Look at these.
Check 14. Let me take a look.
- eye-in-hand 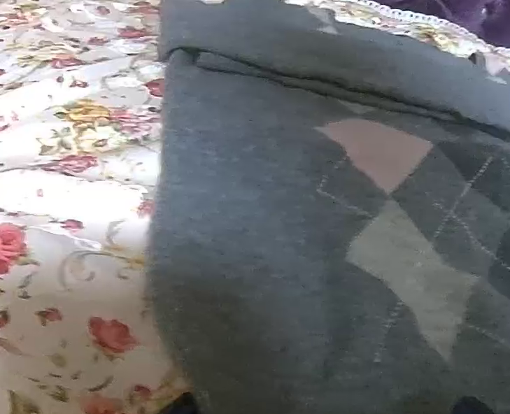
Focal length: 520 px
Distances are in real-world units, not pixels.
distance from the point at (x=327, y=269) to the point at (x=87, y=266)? 83 mm
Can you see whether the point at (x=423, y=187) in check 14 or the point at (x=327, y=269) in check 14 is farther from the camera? The point at (x=423, y=187) in check 14
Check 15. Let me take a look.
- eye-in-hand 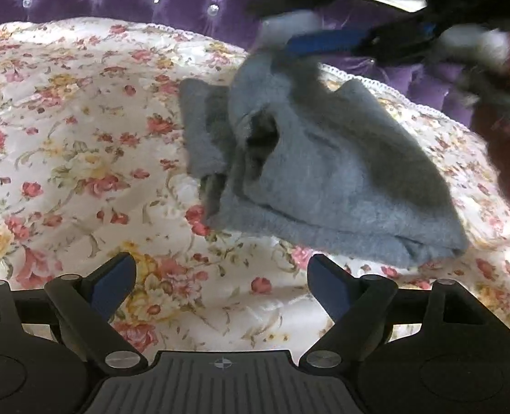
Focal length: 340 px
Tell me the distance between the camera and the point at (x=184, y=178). 214 mm
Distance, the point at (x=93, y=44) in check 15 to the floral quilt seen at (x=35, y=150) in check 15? 207 mm
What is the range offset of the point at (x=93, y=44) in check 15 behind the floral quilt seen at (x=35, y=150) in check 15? 138 mm
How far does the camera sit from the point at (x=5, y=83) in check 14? 266 mm
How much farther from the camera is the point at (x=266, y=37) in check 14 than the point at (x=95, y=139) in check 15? 165 mm
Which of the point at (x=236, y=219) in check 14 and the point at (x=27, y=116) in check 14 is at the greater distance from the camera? The point at (x=27, y=116) in check 14
